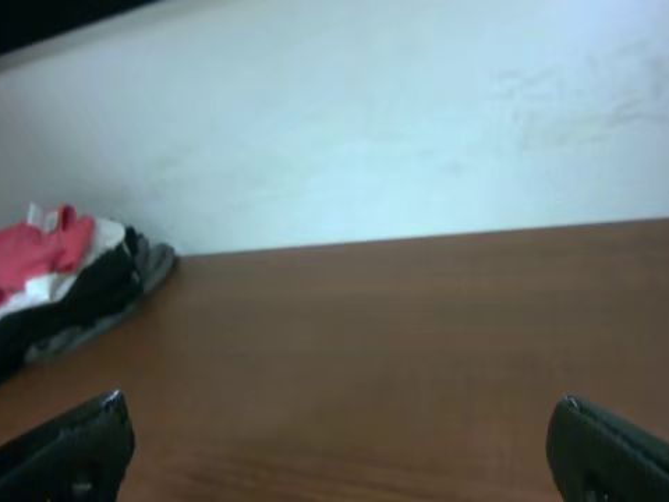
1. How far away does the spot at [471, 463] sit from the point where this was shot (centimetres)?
approximately 32.7 cm
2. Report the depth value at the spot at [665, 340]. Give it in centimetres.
approximately 38.1 cm
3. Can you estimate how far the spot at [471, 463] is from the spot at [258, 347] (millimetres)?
approximately 274 mm
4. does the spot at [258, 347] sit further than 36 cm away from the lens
yes
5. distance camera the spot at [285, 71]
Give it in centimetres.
approximately 61.7 cm
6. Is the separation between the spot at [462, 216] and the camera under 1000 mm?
yes
